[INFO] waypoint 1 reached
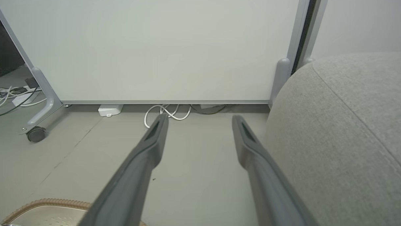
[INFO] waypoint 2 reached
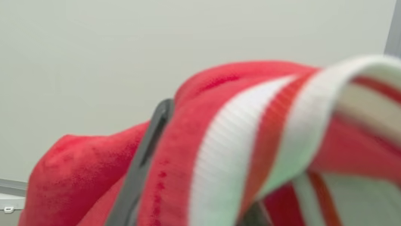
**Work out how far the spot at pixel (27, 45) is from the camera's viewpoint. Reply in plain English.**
The z-distance from the camera to the spot at pixel (27, 45) is 67.0 cm.

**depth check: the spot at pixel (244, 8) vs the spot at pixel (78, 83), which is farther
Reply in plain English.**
Looking at the spot at pixel (244, 8) and the spot at pixel (78, 83), the one further back is the spot at pixel (78, 83).

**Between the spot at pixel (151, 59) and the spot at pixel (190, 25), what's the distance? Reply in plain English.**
The 3D distance between the spot at pixel (151, 59) and the spot at pixel (190, 25) comes to 9.4 cm.

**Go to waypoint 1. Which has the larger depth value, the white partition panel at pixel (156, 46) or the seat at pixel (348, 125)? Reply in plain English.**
Between the seat at pixel (348, 125) and the white partition panel at pixel (156, 46), the one that lies farther from the camera is the white partition panel.

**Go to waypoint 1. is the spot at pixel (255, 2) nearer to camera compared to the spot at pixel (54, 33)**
yes

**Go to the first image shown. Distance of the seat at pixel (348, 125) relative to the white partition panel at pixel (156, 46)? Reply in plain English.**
A straight line from the white partition panel at pixel (156, 46) to the seat at pixel (348, 125) would be 53.3 cm long.

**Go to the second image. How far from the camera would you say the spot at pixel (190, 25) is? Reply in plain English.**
The z-distance from the camera to the spot at pixel (190, 25) is 61.3 cm.

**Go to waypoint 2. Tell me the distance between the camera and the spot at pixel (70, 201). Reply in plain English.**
Seen from the camera, the spot at pixel (70, 201) lies at a depth of 11.9 cm.

